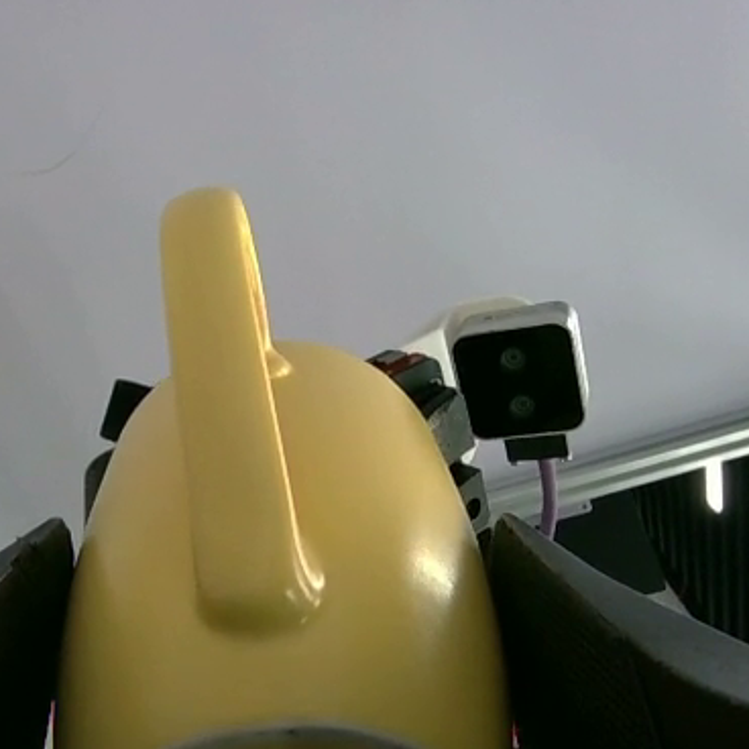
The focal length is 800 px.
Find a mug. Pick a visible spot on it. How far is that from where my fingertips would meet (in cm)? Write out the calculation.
Where the fingertips would meet: pixel (277, 530), depth ~ 14.9 cm
Mug: pixel (281, 723), depth ~ 9.2 cm
Ahead = object depth - fingertip depth = 9.2 - 14.9 = -5.7 cm
Right of the fingertips ~ 0.1 cm
Down from the fingertips ~ 1.5 cm
Total distance = sqrt(ahead**2 + right**2 + down**2) = sqrt((-5.7)**2 + 0.1**2 + 1.5**2) = 5.9 cm
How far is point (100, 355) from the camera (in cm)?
67.2
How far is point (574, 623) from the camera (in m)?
0.102
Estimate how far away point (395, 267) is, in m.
0.647
